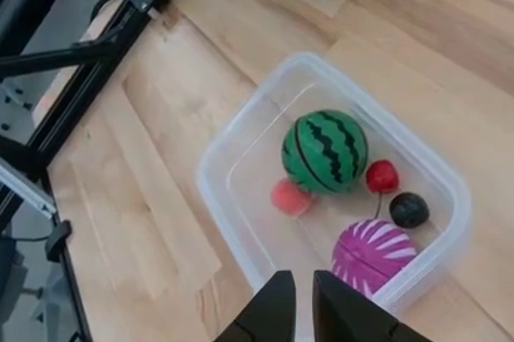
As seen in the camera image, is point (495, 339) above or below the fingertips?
below
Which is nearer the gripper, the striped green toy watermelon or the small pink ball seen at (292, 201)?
striped green toy watermelon
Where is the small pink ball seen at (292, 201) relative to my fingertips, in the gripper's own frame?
0.006 m right; 0.044 m down; 0.207 m forward
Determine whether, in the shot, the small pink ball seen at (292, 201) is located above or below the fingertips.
above
